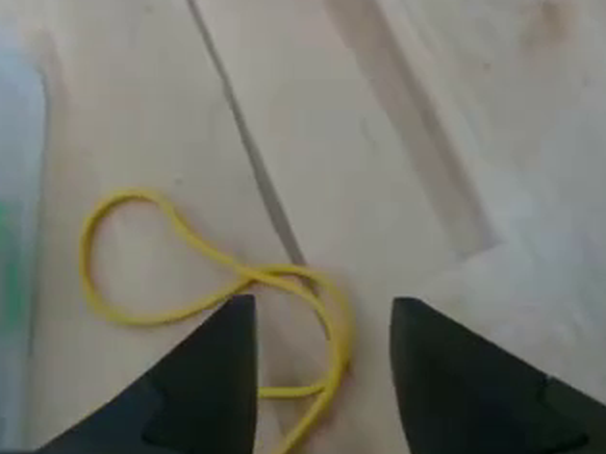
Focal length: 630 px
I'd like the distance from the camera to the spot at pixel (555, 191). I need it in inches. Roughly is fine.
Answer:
Depth: 6in.
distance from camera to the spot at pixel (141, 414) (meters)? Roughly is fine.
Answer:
Roughly 0.06m from the viewpoint.
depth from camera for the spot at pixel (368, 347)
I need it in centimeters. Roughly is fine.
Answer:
Depth: 15cm.
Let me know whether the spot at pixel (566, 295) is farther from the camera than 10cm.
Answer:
yep
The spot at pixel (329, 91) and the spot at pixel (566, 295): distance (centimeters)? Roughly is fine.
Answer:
About 7cm apart.
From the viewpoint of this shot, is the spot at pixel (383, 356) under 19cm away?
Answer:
yep
